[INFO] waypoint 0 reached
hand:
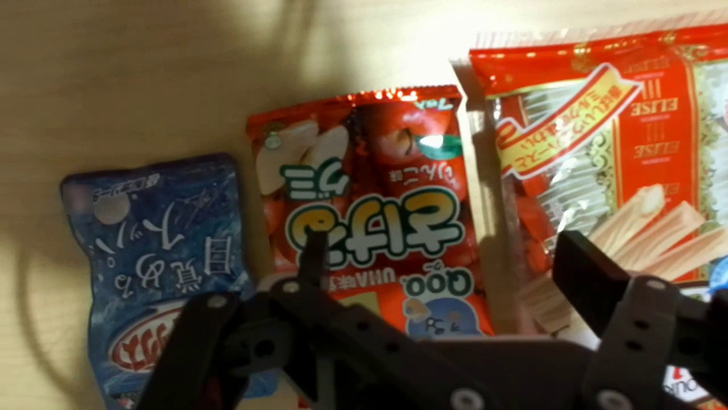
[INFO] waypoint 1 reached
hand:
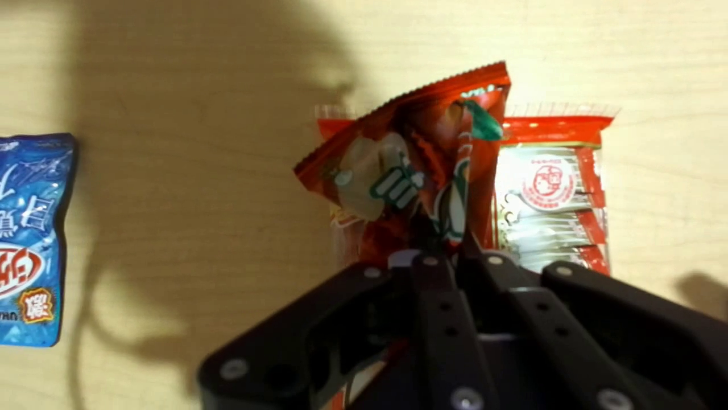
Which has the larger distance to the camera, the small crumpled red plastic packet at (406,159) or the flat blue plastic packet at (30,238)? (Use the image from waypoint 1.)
The flat blue plastic packet.

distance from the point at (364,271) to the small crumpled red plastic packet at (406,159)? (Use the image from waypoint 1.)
5.0 cm.

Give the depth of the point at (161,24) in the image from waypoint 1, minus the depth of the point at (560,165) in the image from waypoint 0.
7.6 cm.

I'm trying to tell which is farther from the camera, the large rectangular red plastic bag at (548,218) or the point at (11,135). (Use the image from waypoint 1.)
The point at (11,135).

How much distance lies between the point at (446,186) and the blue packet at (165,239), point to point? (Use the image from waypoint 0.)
13.1 cm.

